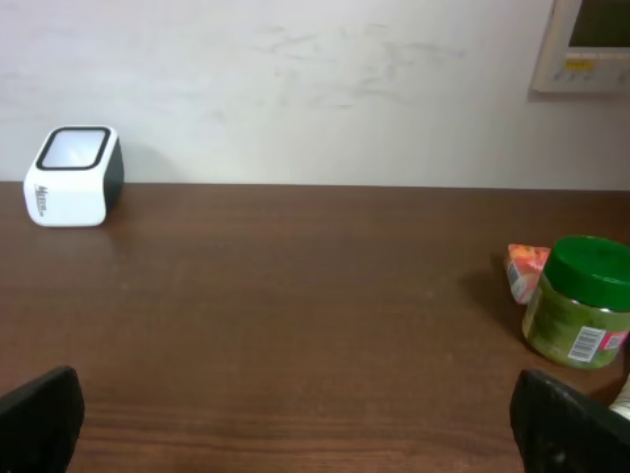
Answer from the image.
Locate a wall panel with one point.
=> (624, 47)
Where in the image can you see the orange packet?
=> (528, 268)
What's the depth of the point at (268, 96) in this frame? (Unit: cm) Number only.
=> 57.7
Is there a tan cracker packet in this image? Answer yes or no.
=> No.
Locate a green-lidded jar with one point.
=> (586, 302)
